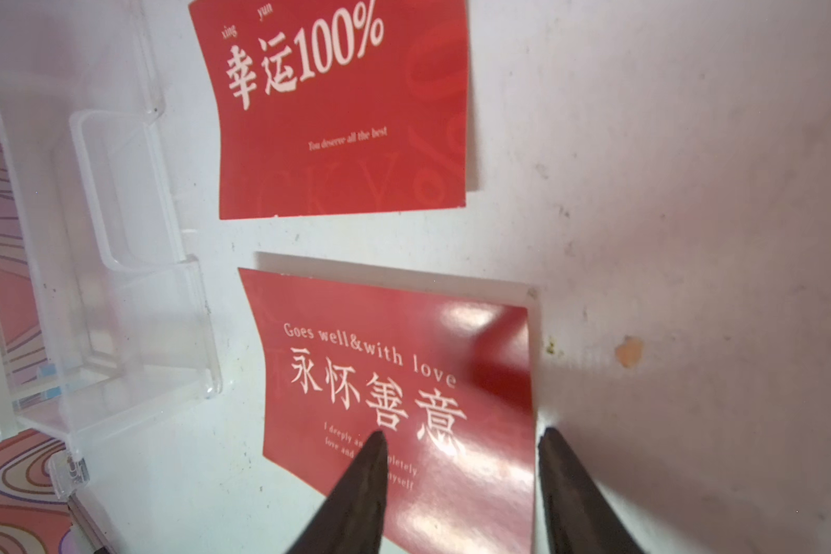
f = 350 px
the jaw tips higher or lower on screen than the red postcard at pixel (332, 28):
lower
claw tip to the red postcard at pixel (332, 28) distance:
5.3 inches
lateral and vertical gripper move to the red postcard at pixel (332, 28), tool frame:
left by 1.9 inches and up by 3.8 inches
